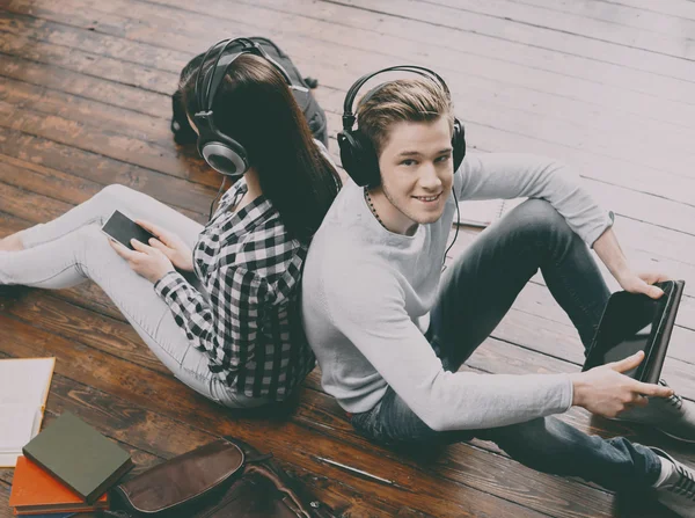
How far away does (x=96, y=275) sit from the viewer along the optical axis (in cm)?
180

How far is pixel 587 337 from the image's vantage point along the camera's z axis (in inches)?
66.6

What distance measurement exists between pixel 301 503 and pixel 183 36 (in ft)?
6.60

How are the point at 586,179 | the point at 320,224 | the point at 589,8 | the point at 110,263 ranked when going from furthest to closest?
the point at 589,8 > the point at 586,179 > the point at 110,263 > the point at 320,224

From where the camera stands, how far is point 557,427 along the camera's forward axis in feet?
4.89

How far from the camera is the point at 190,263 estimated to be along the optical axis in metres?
1.79

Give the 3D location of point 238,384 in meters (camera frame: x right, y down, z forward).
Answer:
(-0.25, 0.28, 1.67)

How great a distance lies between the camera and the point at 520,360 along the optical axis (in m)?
1.96

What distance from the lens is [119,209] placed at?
6.28 feet

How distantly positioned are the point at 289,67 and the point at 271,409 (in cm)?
96

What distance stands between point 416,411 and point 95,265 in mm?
901

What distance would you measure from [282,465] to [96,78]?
1.75 meters

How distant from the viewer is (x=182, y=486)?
161 centimetres

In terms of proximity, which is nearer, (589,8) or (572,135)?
(572,135)

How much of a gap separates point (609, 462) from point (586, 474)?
53mm

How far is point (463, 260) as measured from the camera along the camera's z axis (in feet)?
5.47

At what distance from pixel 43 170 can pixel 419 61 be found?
1401mm

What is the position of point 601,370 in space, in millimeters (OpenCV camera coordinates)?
(460, 201, 1333)

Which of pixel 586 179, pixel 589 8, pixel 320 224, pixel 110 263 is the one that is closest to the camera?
pixel 320 224

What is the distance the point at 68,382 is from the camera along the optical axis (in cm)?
194

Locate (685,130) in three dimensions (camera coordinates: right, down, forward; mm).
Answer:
(1149, -438, 2508)

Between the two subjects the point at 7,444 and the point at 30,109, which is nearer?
the point at 7,444
